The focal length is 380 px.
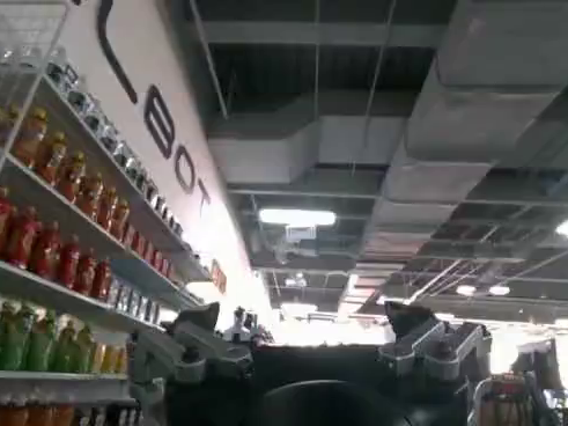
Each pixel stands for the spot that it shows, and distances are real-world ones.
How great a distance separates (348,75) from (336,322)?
0.492 metres

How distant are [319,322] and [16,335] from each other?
0.647m

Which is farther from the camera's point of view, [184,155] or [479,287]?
[479,287]

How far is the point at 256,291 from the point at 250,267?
48 mm

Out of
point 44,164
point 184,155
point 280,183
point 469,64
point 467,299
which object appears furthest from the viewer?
point 467,299

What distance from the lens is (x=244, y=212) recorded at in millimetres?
655

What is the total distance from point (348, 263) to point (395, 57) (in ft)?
1.421

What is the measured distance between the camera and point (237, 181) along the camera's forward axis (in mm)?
526

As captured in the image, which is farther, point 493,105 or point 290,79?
point 290,79

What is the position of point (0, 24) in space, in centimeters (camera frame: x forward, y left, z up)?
(15.3, 11.6, 7.6)

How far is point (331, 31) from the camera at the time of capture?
317 mm

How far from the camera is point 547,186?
17.75 inches

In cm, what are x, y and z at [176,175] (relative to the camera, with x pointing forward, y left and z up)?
(36.8, 10.5, 3.6)

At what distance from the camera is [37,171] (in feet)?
0.479

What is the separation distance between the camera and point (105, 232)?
0.183 metres

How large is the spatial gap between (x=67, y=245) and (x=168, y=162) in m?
0.187

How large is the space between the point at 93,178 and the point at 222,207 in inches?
14.31

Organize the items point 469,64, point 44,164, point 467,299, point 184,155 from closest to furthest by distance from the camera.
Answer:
point 44,164 → point 469,64 → point 184,155 → point 467,299

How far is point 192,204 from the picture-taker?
41.9cm

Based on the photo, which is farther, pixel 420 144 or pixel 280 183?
pixel 280 183

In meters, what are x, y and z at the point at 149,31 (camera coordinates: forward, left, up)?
(0.292, 0.104, 0.140)

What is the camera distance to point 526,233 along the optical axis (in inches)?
22.10

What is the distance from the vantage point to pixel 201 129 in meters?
0.429
